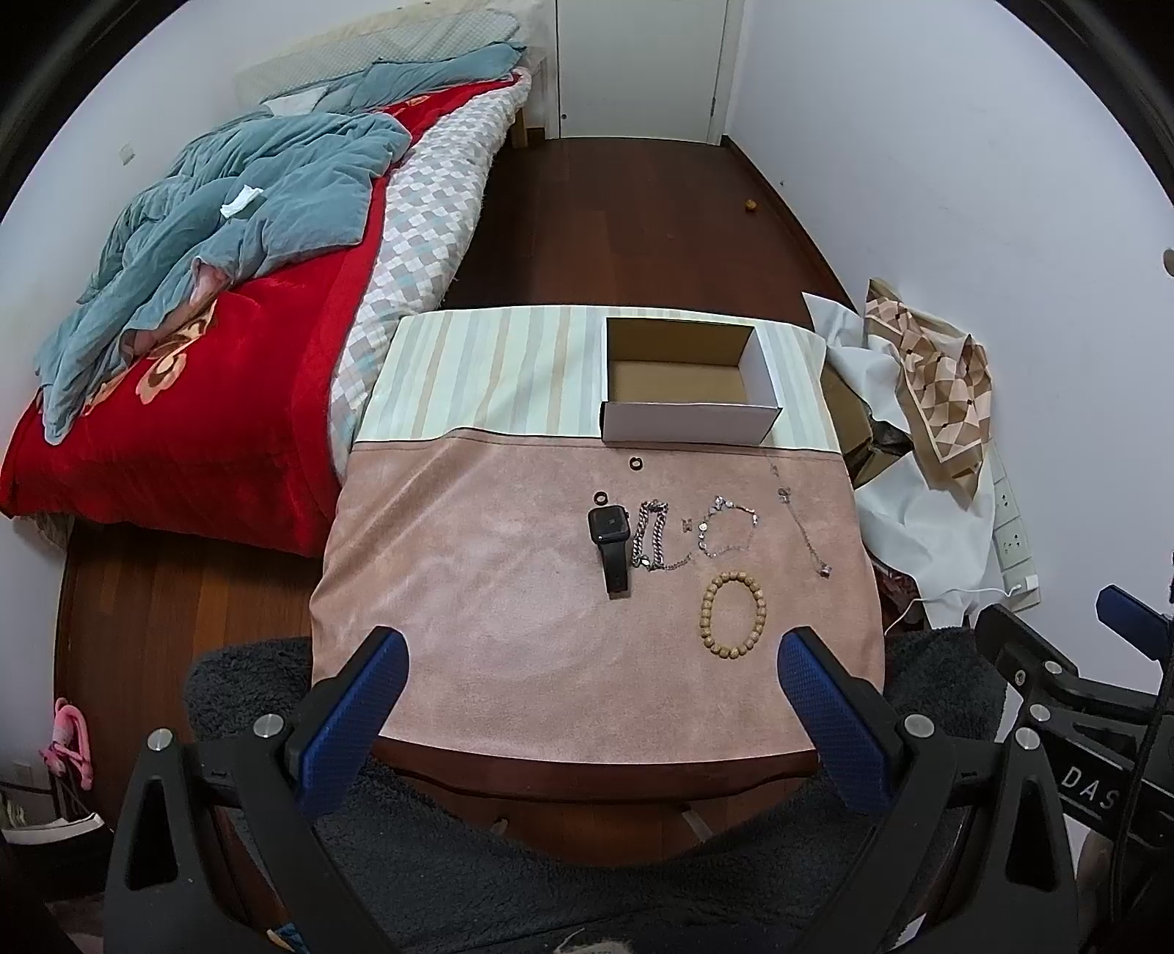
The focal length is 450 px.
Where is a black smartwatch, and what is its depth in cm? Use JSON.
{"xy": [609, 528], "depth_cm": 38.6}
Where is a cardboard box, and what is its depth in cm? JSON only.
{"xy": [679, 382], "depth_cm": 51.3}
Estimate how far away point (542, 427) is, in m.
0.485
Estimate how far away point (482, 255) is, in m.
1.297
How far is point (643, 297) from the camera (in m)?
1.211
